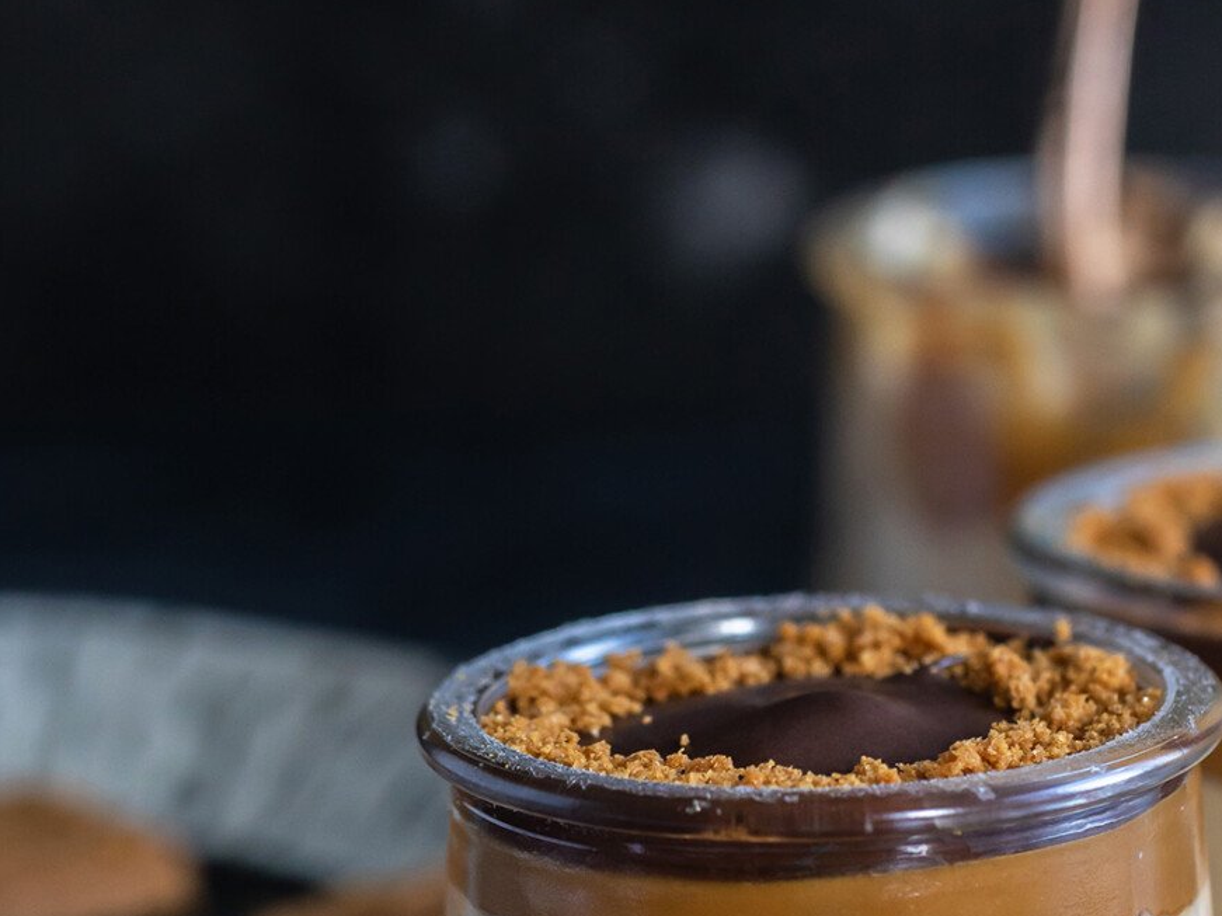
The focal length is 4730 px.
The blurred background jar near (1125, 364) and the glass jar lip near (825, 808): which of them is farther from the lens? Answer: blurred background jar
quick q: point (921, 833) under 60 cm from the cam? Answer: Yep.
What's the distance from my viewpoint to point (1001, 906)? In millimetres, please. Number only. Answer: 390
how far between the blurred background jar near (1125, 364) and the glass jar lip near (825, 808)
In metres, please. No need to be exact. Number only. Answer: 0.23
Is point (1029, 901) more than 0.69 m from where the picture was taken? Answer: Nope.
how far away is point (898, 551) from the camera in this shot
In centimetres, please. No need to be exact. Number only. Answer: 62
